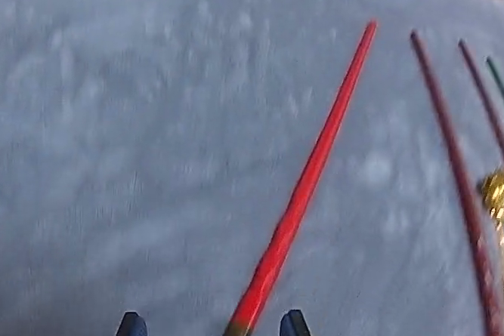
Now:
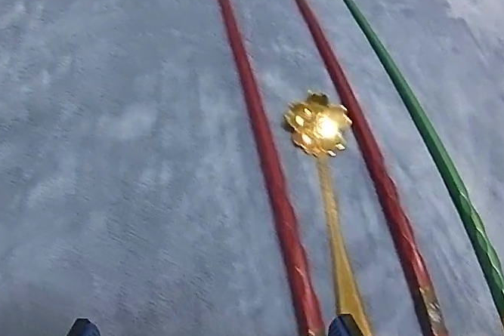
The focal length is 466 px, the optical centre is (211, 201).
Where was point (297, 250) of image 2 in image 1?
[489, 295]
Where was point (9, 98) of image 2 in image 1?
[261, 119]
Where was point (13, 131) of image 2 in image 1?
[273, 156]
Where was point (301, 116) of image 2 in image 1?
[495, 187]
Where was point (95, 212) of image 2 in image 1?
[356, 248]
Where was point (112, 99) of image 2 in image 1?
[354, 141]
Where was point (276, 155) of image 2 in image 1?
[477, 216]
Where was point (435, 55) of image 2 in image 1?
out of view
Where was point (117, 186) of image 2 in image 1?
[370, 226]
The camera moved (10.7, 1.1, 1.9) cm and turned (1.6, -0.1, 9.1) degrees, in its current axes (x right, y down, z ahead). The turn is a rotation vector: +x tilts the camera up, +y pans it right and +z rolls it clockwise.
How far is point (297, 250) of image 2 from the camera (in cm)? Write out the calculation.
Same point in image 1: (489, 295)
Lens distortion: too large to triangulate
Depth by eye ~ 16.8 cm
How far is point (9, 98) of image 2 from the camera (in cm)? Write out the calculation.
Same point in image 1: (261, 119)
Lens distortion: too large to triangulate
Depth by eye ~ 18.9 cm
